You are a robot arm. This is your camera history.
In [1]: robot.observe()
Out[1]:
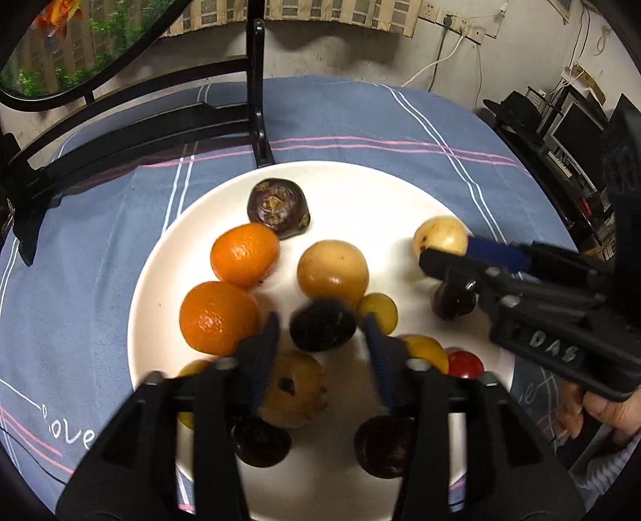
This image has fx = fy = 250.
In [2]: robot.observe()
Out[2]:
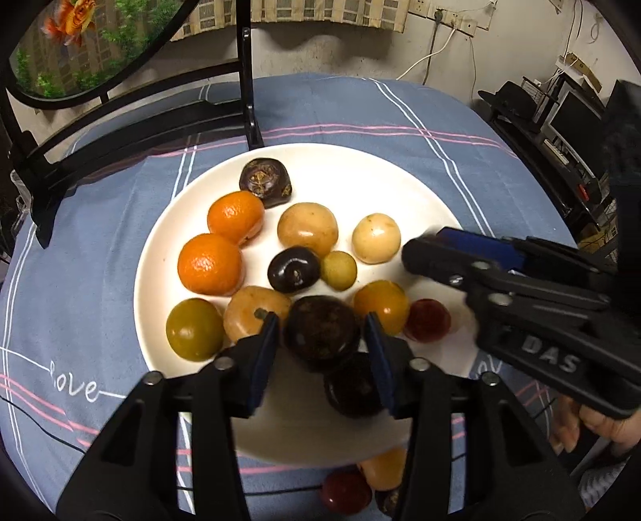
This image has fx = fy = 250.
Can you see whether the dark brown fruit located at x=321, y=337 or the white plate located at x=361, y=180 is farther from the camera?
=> the white plate
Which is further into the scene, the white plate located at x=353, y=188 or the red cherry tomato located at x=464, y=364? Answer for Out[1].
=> the white plate
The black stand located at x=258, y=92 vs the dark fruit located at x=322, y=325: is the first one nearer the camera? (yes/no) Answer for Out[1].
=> no
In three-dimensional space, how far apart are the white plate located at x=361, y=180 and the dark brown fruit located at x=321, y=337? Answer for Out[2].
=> 15.8 centimeters
